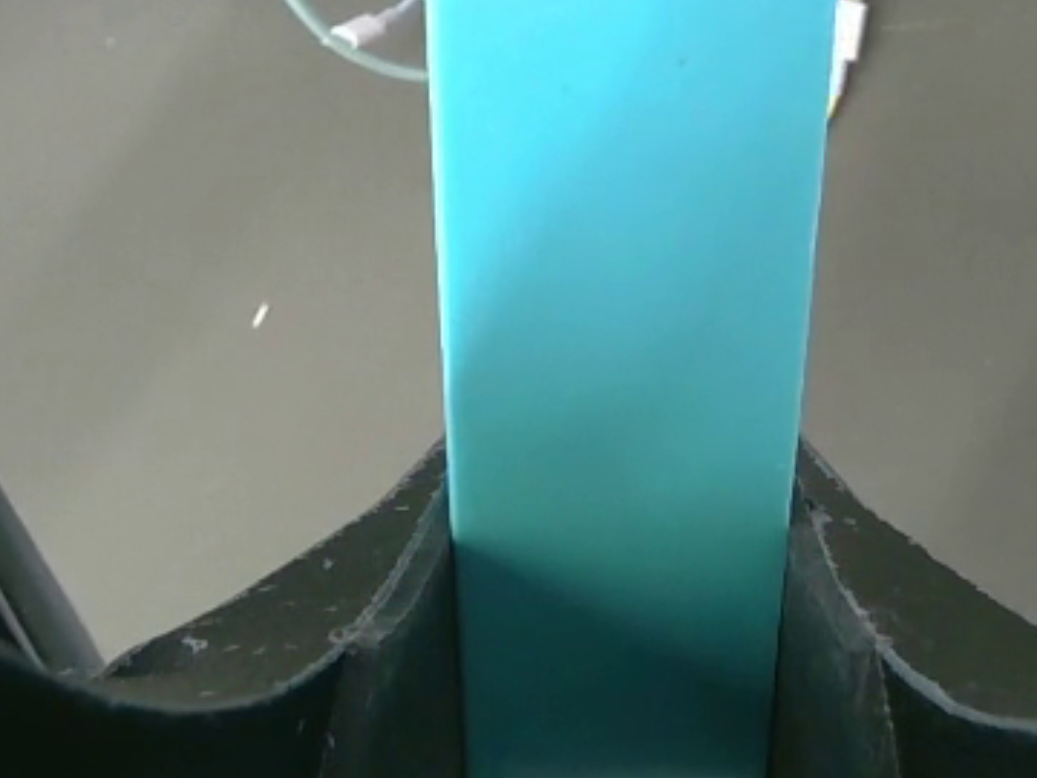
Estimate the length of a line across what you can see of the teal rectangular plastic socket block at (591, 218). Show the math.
Physical span: about 3.0 cm
Edges: (439, 218), (813, 218)
Span in pixels = 813 - 439 = 374 px
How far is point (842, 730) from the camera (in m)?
0.074
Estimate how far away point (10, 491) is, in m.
0.398
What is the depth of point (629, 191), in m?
0.089
